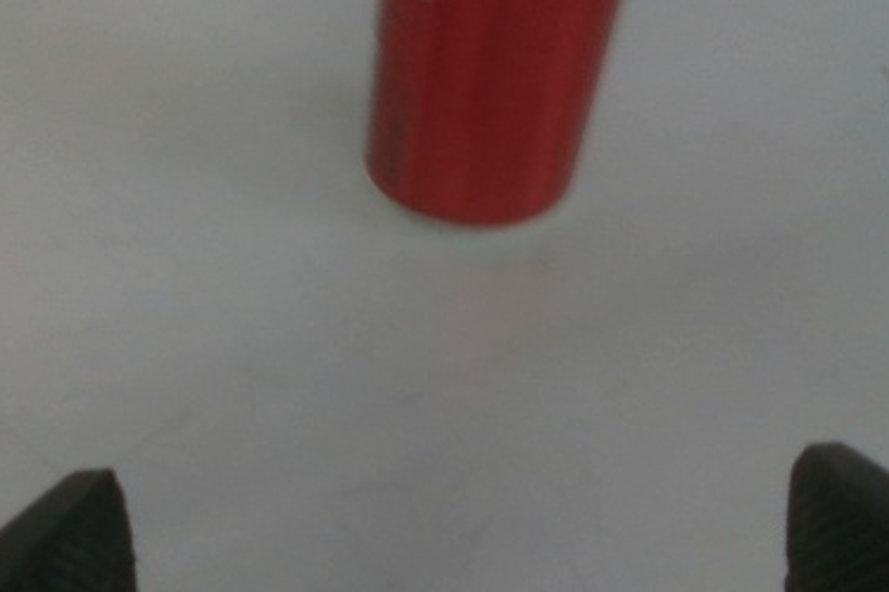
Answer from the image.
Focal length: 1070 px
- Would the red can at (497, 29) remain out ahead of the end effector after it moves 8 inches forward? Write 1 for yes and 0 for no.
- 0
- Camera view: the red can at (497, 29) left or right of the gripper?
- Right for the red can at (497, 29).
